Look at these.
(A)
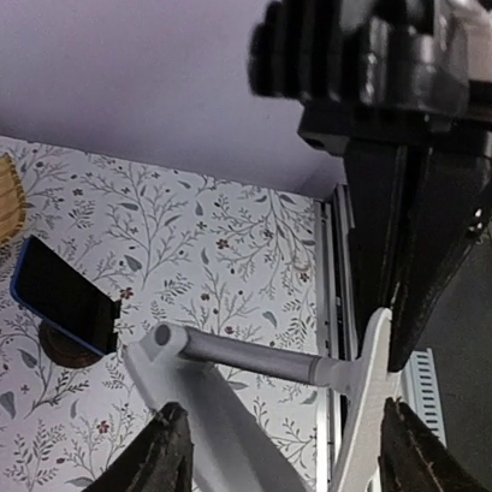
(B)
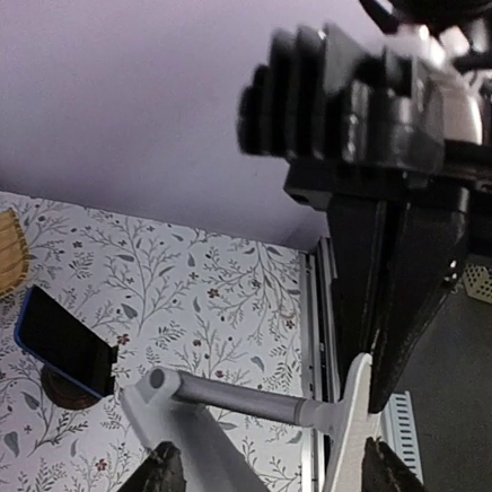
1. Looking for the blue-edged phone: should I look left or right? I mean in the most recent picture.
Left
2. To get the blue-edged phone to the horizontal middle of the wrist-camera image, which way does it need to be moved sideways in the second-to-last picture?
Right
